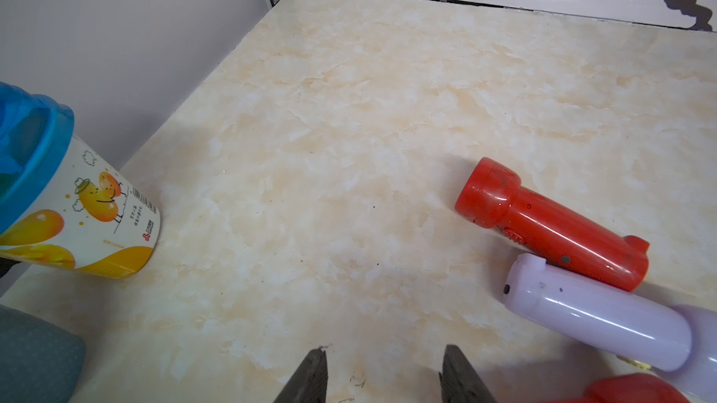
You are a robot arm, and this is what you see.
sensor-to-red flashlight located at (545,227) distance:
17.7 cm.
the red flashlight located at (545,227) L/R of the fingertips:
Right.
